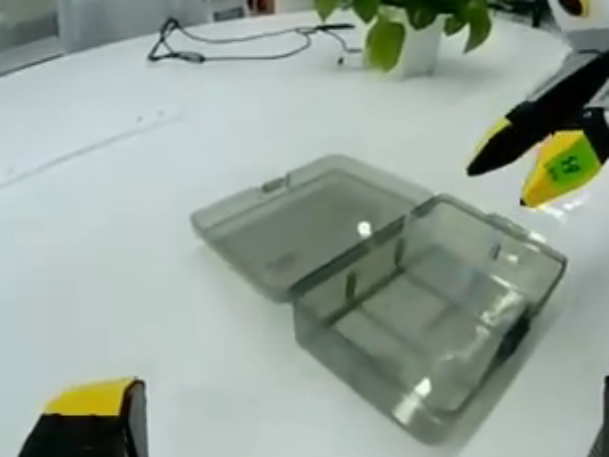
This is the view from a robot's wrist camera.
At what distance from the camera does the surface at 439,343 appear, in mm? No need to be exact. Format: JSON
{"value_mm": 254}
I need to know which is nearer the camera, the surface at 519,321 or the surface at 352,283. Format: JSON
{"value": "surface at 519,321"}
Estimate the camera's range to the surface at 319,224. Report lengths in mm. No need to be exact. Format: JSON
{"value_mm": 315}
The surface at 590,188 — depth, in mm? No need to be exact. Format: JSON
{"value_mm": 410}
How much more distant from the viewpoint is the surface at 44,12 than the surface at 133,202, in mm? No need to be exact. Format: JSON
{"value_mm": 851}
